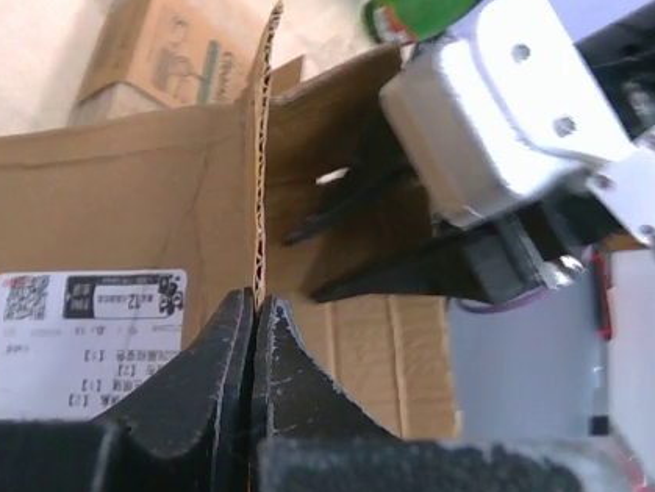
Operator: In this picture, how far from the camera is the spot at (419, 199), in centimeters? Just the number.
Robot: 27.0
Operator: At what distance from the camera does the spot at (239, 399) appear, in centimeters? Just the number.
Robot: 8.7
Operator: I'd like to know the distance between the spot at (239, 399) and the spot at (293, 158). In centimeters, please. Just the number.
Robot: 20.1
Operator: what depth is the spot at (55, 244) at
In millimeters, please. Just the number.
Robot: 217
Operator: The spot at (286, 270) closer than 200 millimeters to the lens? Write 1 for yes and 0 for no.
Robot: 0
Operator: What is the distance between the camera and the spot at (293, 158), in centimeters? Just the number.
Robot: 27.8
